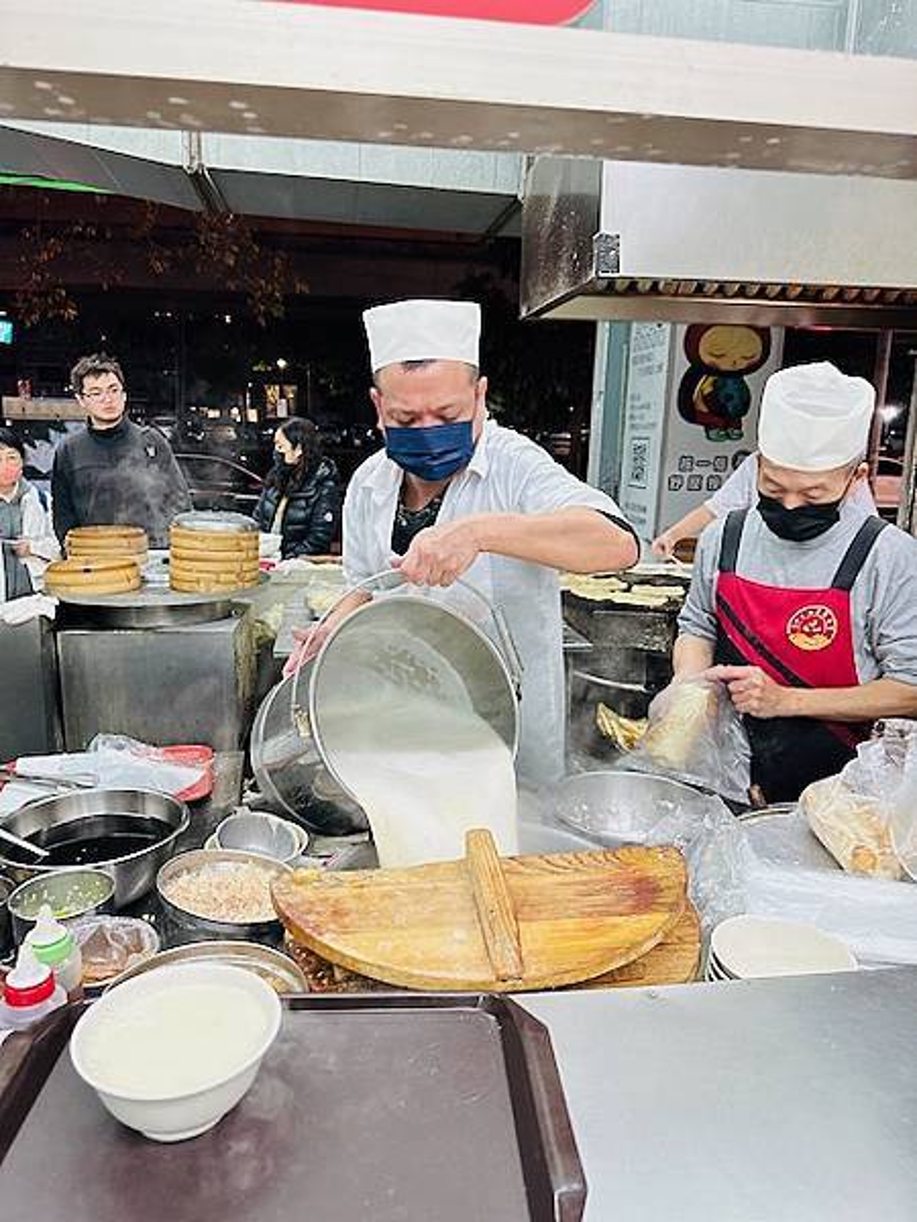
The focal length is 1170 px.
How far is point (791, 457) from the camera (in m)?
2.014
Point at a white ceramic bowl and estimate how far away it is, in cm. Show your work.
Position in the image: (196, 1094)
Endpoints: (98, 1096), (276, 996)
Size in the image = sqrt((276 - 98)^2 + (1096 - 996)^2) = 204 px
Physical size ≈ 16.4 cm
Depth = focal length * physical size / size in the image = 1170 * 16.4 / 204 = 94.1 cm
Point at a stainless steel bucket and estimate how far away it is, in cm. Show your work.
Position in the image: (390, 656)
Endpoints: (257, 781), (492, 607)
Size in the image = sqrt((492 - 257)^2 + (781 - 607)^2) = 292 px
Physical size ≈ 43.3 cm
Depth = focal length * physical size / size in the image = 1170 * 43.3 / 292 = 173.5 cm
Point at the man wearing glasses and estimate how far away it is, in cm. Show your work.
Position in the image: (115, 463)
Endpoints: (84, 357), (151, 546)
Size in the image = sqrt((151 - 84)^2 + (546 - 357)^2) = 201 px
Physical size ≈ 67.8 cm
Depth = focal length * physical size / size in the image = 1170 * 67.8 / 201 = 394.7 cm
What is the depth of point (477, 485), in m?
2.032
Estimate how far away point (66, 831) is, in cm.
170.7
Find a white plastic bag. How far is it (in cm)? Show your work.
Position in the image: (115, 766)
Endpoints: (17, 760), (202, 772)
Size in the image = sqrt((202 - 17)^2 + (772 - 760)^2) = 185 px
Physical size ≈ 31.5 cm
Depth = focal length * physical size / size in the image = 1170 * 31.5 / 185 = 199.2 cm
